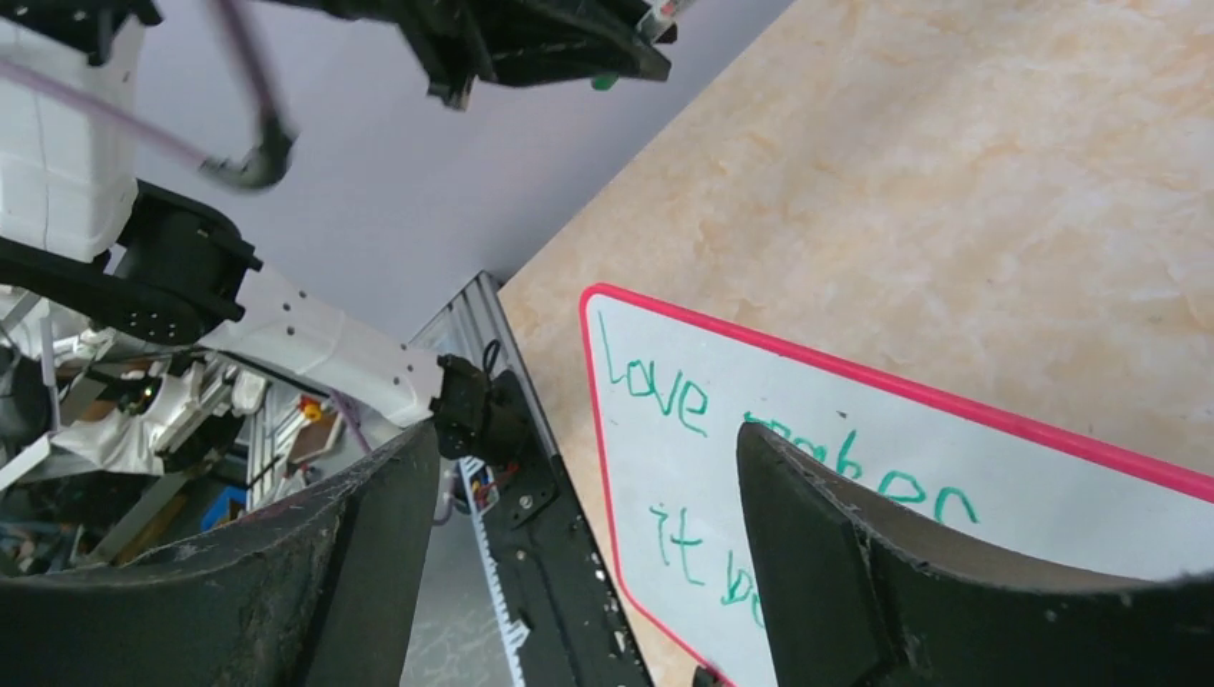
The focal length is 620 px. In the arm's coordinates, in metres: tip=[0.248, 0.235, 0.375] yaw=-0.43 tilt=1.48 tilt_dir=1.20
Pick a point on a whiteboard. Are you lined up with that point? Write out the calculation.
Whiteboard: pixel (1068, 500)
Going straight down, the gripper lands at: (918, 636)
Error right in the picture: about 0.095 m
Error up in the picture: about 0.006 m
Picture right, in the arm's axes = (cos(yaw), sin(yaw)) = (cos(-0.43), sin(-0.43)) = (0.909, -0.417)
Picture up, in the arm's axes = (-sin(yaw), cos(yaw)) = (0.417, 0.909)
Move = error right * picture right + error up * picture up = 0.095 * (0.909, -0.417) + 0.006 * (0.417, 0.909) = (0.089, -0.034) m
Goal = tip + move = (0.248, 0.235) + (0.089, -0.034) = (0.337, 0.201) m
Length of the move = sqrt(0.089^2 + (-0.034)^2) = 0.095 m
Lined up (within 0.02 m)? 0.095 >= 0.02, so no
